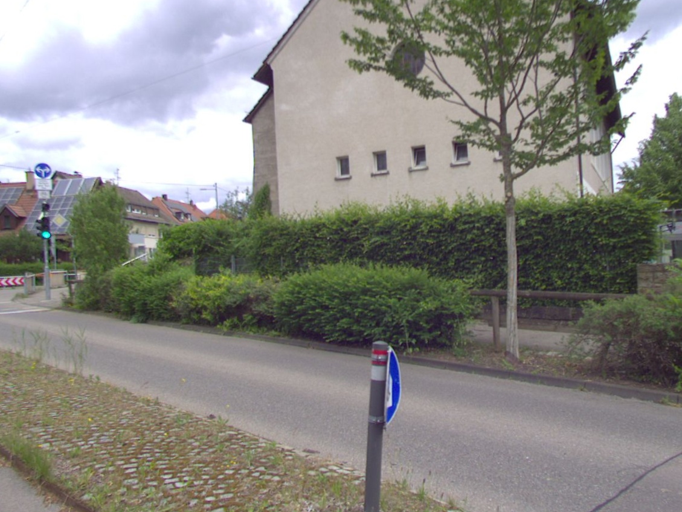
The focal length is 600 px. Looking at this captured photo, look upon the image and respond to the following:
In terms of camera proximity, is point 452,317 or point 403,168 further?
point 403,168

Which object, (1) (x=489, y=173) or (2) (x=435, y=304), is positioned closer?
(2) (x=435, y=304)

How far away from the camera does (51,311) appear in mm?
20600

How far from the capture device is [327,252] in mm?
15853

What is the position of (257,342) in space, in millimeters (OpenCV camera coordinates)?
(-1563, 1591, 11582)

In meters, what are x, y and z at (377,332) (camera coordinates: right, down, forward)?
(0.57, 1.12, 9.12)

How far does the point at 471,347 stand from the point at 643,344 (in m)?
3.08

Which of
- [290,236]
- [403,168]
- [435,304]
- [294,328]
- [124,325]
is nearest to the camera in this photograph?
[435,304]

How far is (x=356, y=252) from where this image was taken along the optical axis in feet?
49.4

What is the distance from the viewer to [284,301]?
10.9 m

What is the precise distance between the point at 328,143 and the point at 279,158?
2362mm

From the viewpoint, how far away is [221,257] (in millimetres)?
19887

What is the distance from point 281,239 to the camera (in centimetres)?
1731

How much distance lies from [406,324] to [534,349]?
1.90m

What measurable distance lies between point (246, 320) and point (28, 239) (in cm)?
4520

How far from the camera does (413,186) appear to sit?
2275 centimetres

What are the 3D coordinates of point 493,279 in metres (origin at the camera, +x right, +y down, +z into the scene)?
(3.14, 0.47, 12.18)

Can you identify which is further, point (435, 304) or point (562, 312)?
point (562, 312)

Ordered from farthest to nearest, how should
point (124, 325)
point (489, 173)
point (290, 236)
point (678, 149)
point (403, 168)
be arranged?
point (678, 149) > point (403, 168) > point (489, 173) > point (290, 236) > point (124, 325)

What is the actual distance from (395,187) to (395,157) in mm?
1096

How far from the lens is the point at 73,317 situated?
18.1 m

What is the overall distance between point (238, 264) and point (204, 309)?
6.10 m

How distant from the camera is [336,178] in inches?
959
